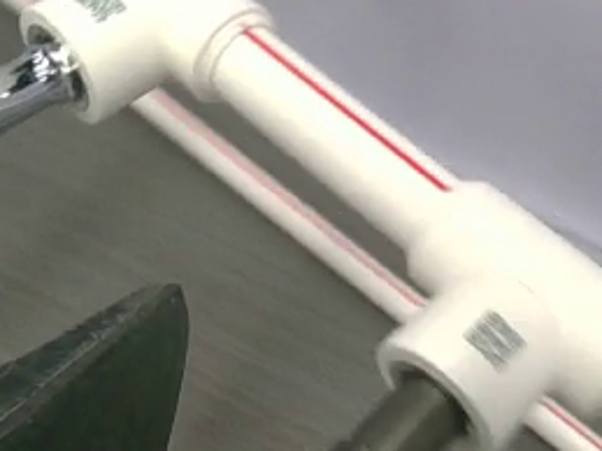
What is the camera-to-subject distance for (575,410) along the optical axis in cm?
22.2

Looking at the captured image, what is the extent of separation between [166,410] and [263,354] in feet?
1.658

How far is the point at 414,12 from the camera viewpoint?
682mm

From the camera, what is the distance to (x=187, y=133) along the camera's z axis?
756 mm

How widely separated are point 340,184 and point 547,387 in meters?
0.078

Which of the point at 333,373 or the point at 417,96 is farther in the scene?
the point at 417,96

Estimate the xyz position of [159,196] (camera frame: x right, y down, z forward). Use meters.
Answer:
(-0.108, -0.023, 0.731)

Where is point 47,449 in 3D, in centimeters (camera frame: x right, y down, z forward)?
(-2.7, 2.4, 10.4)

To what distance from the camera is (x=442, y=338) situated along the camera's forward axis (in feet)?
0.686

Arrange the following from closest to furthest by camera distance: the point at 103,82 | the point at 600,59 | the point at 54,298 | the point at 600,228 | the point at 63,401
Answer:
1. the point at 63,401
2. the point at 103,82
3. the point at 600,59
4. the point at 54,298
5. the point at 600,228

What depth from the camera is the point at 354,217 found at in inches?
28.80

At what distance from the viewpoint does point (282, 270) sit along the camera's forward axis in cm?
69.5

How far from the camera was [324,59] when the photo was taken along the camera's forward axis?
76.6 centimetres

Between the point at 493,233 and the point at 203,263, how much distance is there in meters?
0.483

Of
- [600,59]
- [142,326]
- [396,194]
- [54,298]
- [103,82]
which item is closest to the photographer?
[142,326]

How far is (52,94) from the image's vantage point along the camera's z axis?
267 millimetres

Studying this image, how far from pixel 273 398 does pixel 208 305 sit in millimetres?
87

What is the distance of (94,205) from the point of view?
0.720 metres

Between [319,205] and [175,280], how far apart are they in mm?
130

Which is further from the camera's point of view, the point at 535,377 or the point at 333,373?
the point at 333,373

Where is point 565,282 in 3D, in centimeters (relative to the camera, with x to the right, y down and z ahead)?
(6.6, 1.4, 22.0)
